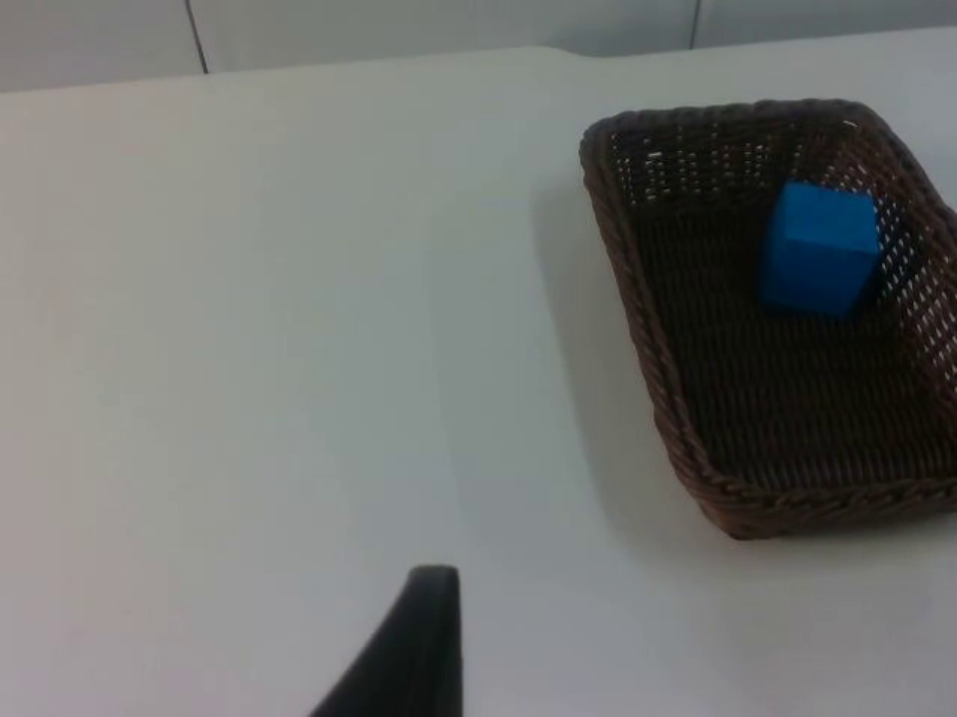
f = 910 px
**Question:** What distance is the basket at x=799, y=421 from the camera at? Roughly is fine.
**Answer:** 48cm

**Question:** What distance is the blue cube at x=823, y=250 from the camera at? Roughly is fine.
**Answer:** 49cm

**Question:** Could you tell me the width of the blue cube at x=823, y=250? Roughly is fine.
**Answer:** 6cm

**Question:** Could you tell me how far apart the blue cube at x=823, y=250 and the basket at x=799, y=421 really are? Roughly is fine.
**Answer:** 9cm

